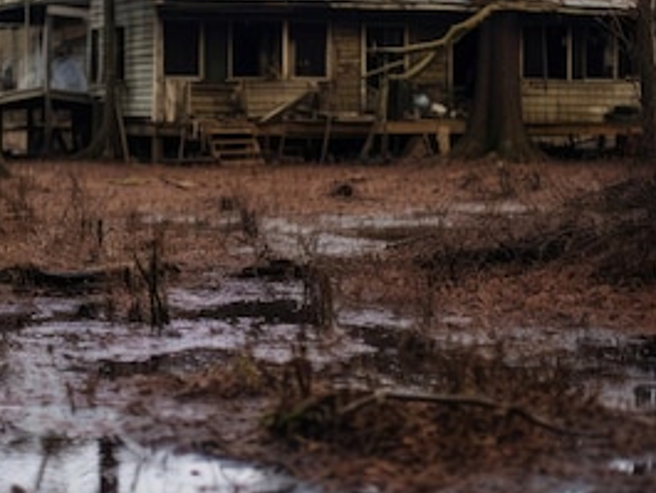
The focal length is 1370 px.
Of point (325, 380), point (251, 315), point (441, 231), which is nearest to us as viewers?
point (325, 380)

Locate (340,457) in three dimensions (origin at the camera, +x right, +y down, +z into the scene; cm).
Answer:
(4, 81, 537)

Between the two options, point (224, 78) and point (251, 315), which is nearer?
point (251, 315)

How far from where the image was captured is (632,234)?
11.1 meters

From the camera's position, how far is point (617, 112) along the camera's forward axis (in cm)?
3449

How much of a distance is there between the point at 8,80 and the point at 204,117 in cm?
1330

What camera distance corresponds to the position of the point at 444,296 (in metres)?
10.1

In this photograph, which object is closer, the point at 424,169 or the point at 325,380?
the point at 325,380

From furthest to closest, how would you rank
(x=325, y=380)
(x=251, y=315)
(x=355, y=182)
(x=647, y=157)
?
(x=355, y=182)
(x=647, y=157)
(x=251, y=315)
(x=325, y=380)

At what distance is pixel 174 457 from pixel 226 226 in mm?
9779

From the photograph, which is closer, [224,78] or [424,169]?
[424,169]

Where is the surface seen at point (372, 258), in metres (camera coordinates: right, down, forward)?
(0.38, 0.11, 12.06)

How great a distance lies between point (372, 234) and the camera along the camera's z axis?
48.6 feet

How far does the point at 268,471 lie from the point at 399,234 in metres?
9.54

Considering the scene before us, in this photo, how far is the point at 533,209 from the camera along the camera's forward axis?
16240 mm

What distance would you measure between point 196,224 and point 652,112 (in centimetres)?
540

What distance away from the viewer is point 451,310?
944 cm

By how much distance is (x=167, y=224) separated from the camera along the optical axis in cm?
1501

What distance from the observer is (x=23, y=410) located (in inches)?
244

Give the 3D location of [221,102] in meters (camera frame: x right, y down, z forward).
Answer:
(-2.39, -3.24, 30.84)

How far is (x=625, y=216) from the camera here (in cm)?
1220

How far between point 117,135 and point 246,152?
2.93 m

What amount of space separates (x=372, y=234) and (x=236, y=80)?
1671 centimetres
